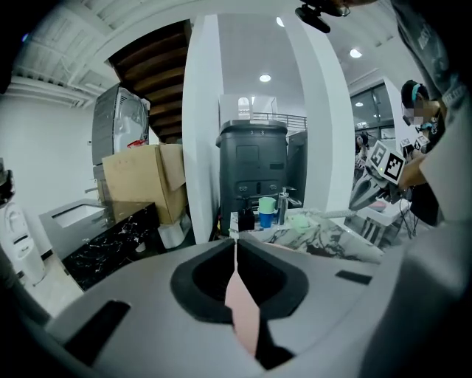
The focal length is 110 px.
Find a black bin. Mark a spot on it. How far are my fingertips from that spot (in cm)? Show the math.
Where the fingertips would meet: pixel (242, 237), depth ≈ 11.0 cm
Black bin: pixel (254, 165), depth ≈ 78.4 cm
Ahead = object depth - fingertip depth = 78.4 - 11.0 = 67.4 cm
Right of the fingertips ≈ 12.7 cm
Down from the fingertips ≈ -20.5 cm
Total distance = √(ahead² + right² + down²) = √(67.4² + 12.7² + (-20.5)²) = 71.6 cm
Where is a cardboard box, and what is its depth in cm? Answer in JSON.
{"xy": [144, 180], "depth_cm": 51.2}
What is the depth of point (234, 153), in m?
0.770
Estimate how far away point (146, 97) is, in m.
1.005
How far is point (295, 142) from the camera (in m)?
0.985
